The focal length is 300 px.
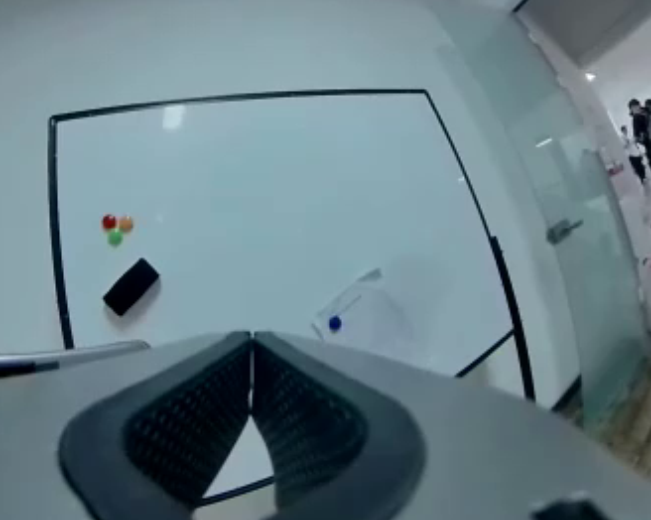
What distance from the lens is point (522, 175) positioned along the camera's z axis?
126.6 centimetres

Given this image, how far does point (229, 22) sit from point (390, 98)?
86.2 centimetres

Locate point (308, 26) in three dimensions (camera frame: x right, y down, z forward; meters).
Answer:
(-0.027, -1.137, 1.208)

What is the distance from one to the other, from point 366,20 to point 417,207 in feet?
4.08

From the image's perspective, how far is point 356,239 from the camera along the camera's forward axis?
0.75m

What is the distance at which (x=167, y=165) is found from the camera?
22.09 inches

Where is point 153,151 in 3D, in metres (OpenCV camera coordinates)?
(-0.371, -0.229, 0.549)

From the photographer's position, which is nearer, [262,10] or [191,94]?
[191,94]

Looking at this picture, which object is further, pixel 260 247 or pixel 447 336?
pixel 447 336

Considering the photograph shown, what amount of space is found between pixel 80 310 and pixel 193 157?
1.320 feet

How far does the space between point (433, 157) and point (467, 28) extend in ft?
3.74

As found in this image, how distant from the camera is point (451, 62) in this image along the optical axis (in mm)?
1520

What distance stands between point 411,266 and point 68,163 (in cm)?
87.1

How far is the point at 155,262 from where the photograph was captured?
20.94 inches

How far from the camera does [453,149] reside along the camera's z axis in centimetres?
100.4

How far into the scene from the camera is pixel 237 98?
2.164ft

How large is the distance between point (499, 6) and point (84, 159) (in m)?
2.56

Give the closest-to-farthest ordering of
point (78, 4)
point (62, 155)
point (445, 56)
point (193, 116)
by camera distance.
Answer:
point (62, 155) < point (193, 116) < point (78, 4) < point (445, 56)

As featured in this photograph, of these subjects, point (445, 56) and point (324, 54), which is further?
point (445, 56)

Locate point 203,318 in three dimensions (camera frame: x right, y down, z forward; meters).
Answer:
(-0.234, 0.123, 0.565)

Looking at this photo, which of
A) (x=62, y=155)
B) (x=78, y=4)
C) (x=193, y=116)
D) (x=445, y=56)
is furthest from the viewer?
(x=445, y=56)

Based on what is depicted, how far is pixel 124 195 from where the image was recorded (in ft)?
1.68

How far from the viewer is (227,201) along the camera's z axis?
61.5cm
